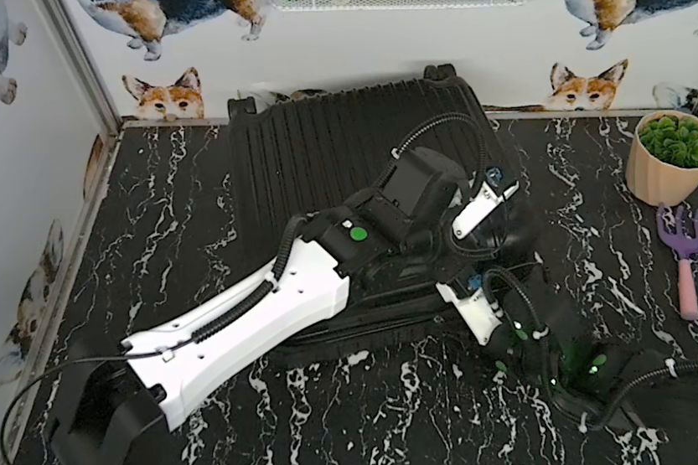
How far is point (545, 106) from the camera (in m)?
1.28
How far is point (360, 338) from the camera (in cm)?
85.5
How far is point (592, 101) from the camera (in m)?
1.27
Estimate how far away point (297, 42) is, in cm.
116.1
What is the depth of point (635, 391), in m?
0.60
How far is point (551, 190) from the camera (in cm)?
112.6
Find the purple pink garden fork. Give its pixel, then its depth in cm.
(682, 239), 106.6 cm
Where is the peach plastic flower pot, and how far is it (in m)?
(672, 150), 1.037 m
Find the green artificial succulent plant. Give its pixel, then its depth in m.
(673, 138), 1.049 m
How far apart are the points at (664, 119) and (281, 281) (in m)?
0.81
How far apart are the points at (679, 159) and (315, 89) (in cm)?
68.2
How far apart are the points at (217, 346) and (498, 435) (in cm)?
53.0
